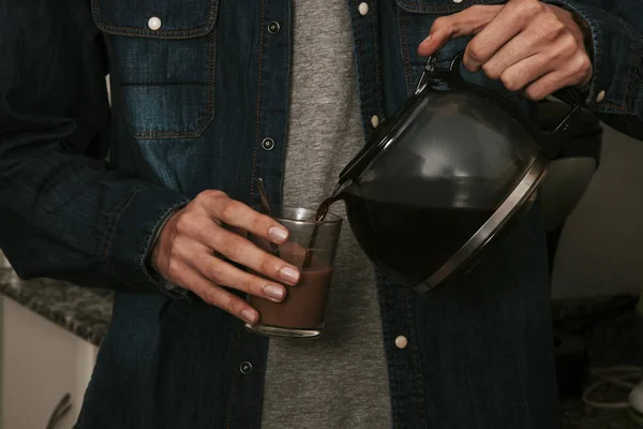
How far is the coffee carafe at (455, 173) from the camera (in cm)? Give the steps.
Edges: (574, 103), (424, 292)
Physical size ≈ 19.5 cm
Size in pixels = √((574 − 424)² + (292 − 103)²) = 241 px
Focal length ≈ 1720 px
Distance = focal length × physical size / size in pixels = 1720 × 19.5 / 241 = 139.2 cm
